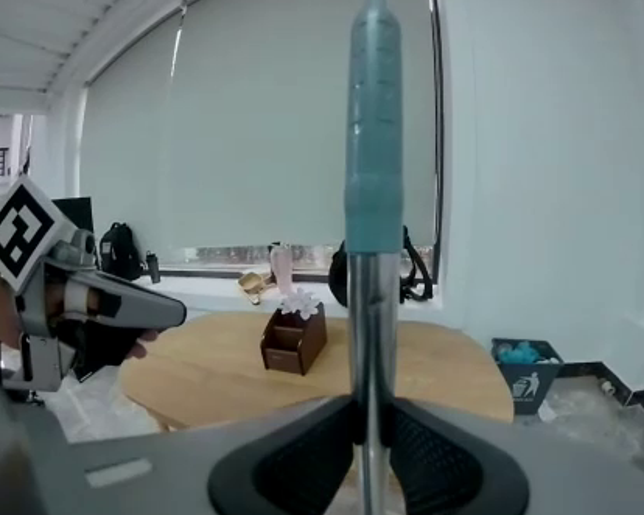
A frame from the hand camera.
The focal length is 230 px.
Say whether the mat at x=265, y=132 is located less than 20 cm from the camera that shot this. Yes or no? I don't see the mat anywhere in the frame.
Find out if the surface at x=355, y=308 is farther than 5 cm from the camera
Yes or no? Yes
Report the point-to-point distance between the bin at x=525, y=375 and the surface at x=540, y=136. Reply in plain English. 94.7 cm or so.
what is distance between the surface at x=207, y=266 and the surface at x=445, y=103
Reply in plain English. Around 183.5 cm.
